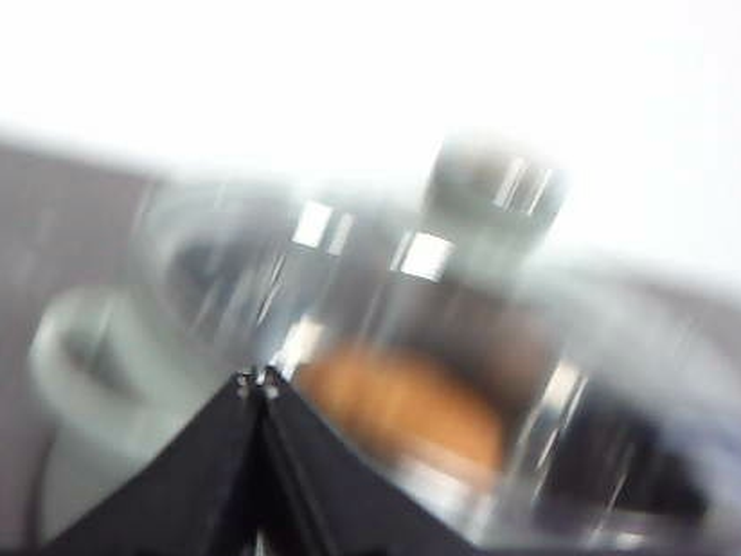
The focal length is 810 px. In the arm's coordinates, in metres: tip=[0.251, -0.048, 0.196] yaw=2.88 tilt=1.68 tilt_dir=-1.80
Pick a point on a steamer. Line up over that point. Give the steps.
Steamer: pixel (117, 391)
Going straight down, the gripper lands: below the picture
Error right in the picture: about -0.024 m
Error up in the picture: about 0.105 m
Picture right, in the arm's axes = (cos(yaw), sin(yaw)) = (cos(2.88), sin(2.88)) = (-0.966, 0.259)
Picture up, in the arm's axes = (-sin(yaw), cos(yaw)) = (-0.259, -0.966)
Move = error right * picture right + error up * picture up = -0.024 * (-0.966, 0.259) + 0.105 * (-0.259, -0.966) = (-0.004, -0.108) m
Target = tip + move = (0.251, -0.048) + (-0.004, -0.108) = (0.247, -0.156) m
Length of the move = sqrt((-0.004)^2 + (-0.108)^2) = 0.108 m
Lined up already (within 0.02 m)? 0.108 >= 0.02, so no
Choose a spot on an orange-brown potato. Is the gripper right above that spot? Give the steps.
Orange-brown potato: pixel (405, 409)
Going straight down, the gripper lands: below the picture
Error right in the picture: about 0.091 m
Error up in the picture: about 0.191 m
Picture right, in the arm's axes = (cos(yaw), sin(yaw)) = (cos(2.88), sin(2.88)) = (-0.966, 0.259)
Picture up, in the arm's axes = (-sin(yaw), cos(yaw)) = (-0.259, -0.966)
Move = error right * picture right + error up * picture up = 0.091 * (-0.966, 0.259) + 0.191 * (-0.259, -0.966) = (-0.137, -0.161) m
Target = tip + move = (0.251, -0.048) + (-0.137, -0.161) = (0.114, -0.209) m
Length of the move = sqrt((-0.137)^2 + (-0.161)^2) = 0.211 m
Lined up (within 0.02 m)? 0.211 >= 0.02, so no
